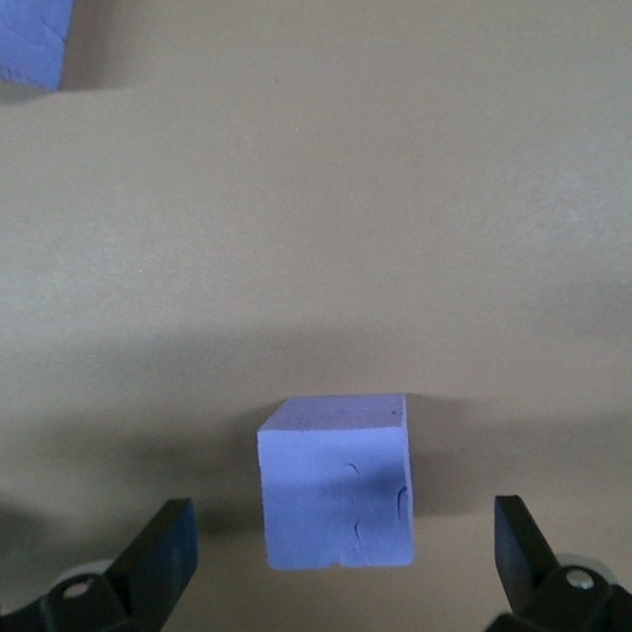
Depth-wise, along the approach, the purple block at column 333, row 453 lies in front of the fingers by 3.8 cm.
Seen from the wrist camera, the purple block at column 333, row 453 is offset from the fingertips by 0.7 cm left.
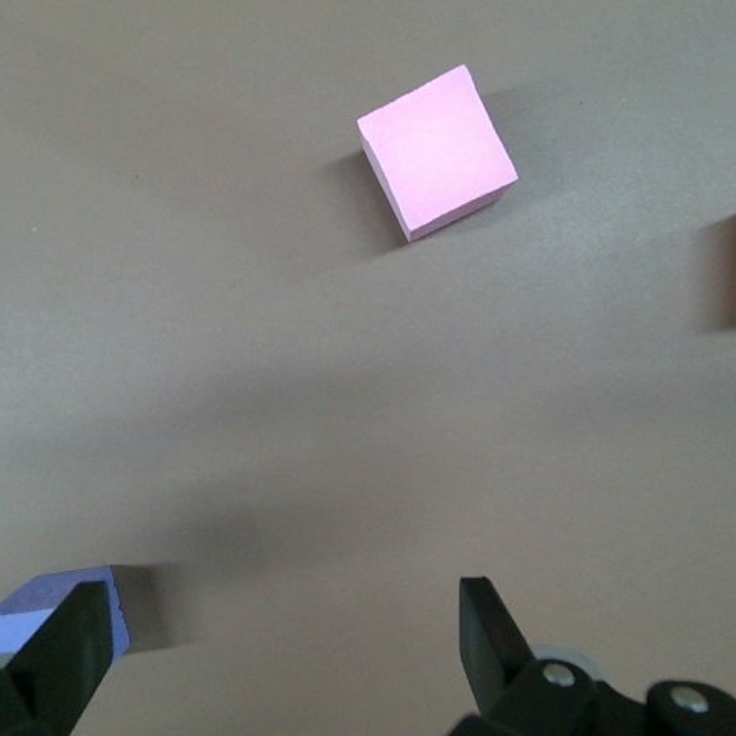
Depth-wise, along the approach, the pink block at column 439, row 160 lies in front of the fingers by 14.9 cm.
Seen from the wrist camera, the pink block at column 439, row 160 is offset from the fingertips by 6.9 cm right.
